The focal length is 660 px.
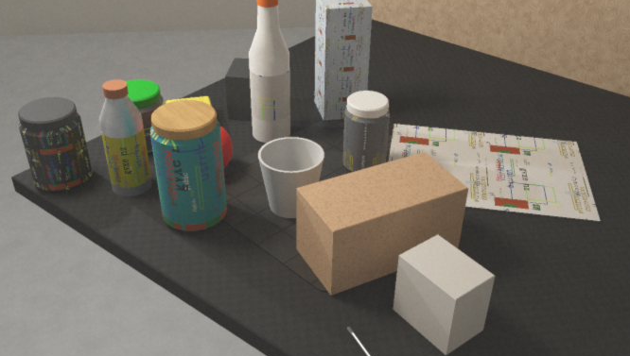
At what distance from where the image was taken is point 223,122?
1.09m

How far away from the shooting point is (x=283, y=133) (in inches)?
40.86

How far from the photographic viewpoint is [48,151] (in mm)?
885

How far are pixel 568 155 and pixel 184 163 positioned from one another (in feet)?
1.96

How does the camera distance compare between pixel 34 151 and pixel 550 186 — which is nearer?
pixel 34 151

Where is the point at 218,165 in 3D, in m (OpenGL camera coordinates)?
(-0.119, 0.015, -0.826)

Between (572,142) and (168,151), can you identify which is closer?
(168,151)

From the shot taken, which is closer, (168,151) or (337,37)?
(168,151)

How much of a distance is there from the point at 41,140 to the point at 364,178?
0.42 m

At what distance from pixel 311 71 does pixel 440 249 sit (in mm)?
633

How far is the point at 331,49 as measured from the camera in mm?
1028

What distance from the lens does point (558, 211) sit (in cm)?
89.9

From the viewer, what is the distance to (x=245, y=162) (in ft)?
3.25

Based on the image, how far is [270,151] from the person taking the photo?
0.89m

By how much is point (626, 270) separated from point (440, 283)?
295mm

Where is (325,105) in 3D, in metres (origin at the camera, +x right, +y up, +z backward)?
(0.018, 0.119, -1.082)

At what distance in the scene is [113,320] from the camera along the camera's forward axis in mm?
1878

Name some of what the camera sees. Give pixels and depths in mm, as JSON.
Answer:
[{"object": "bottle", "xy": [124, 141], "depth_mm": 874}, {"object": "jar", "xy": [55, 144], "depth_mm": 882}]
